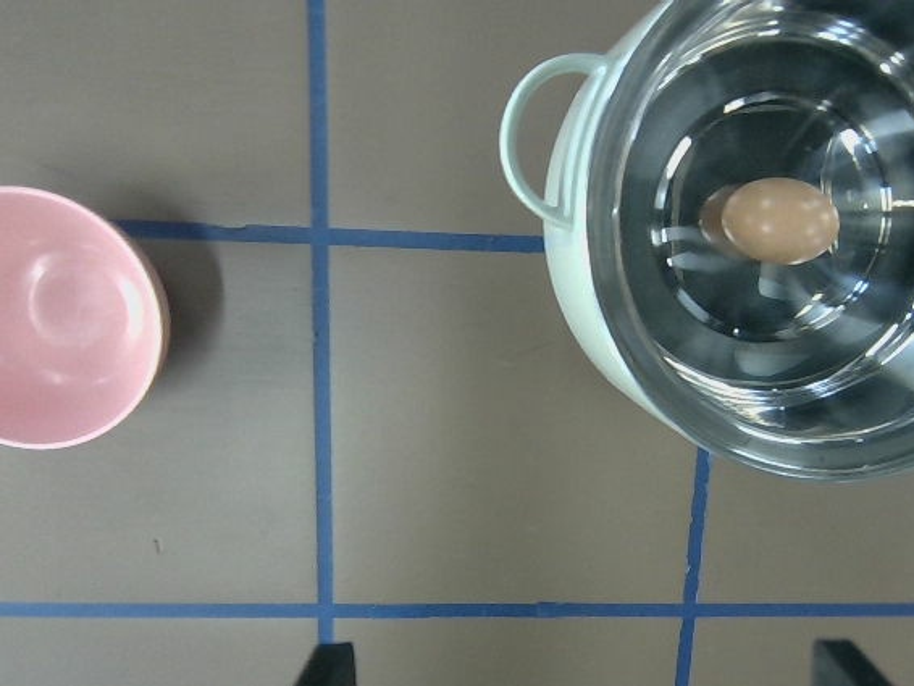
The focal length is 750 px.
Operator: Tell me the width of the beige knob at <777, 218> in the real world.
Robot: Approx. 5.5cm
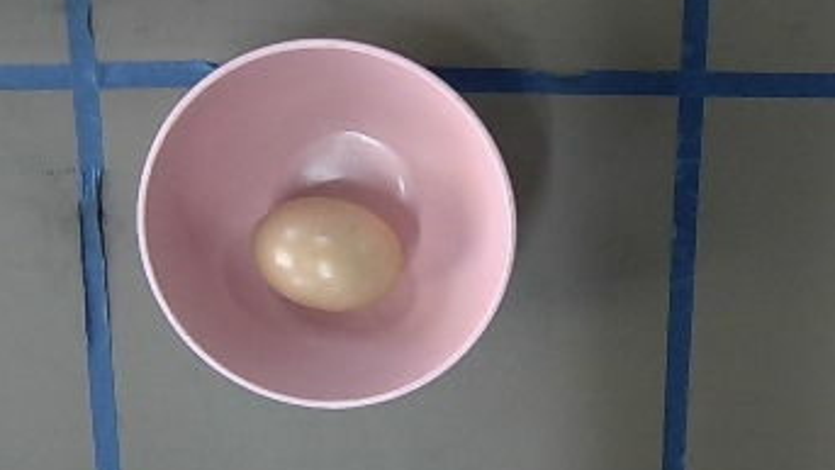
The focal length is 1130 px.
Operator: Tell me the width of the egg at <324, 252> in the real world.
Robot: Approx. 5.7cm
